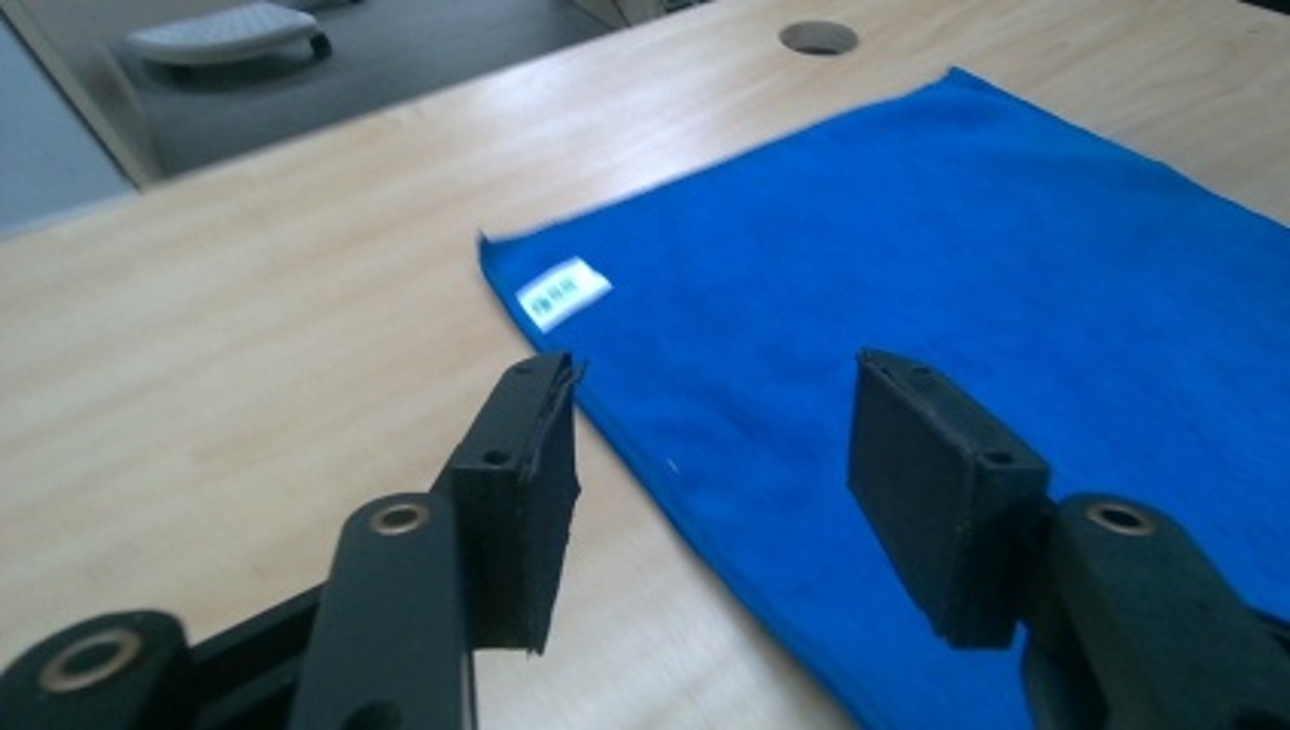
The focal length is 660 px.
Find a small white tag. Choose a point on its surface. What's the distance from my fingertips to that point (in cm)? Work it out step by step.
Where the fingertips would meet: at (706, 402), depth ≈ 11.2 cm
Small white tag: at (570, 284), depth ≈ 27.0 cm
Forward = object depth − fingertip depth = 27.0 − 11.2 = 15.8 cm
Right of the fingertips ≈ -4.0 cm
Down from the fingertips ≈ -3.9 cm
Straight-line distance = √(forward² + right² + down²) = √(15.8² + (-4.0)² + (-3.9)²) = 16.8 cm
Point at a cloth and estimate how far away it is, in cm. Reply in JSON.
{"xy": [941, 232], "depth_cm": 28.5}
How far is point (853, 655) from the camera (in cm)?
17.5
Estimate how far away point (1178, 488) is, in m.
0.204
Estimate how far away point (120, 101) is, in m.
1.321
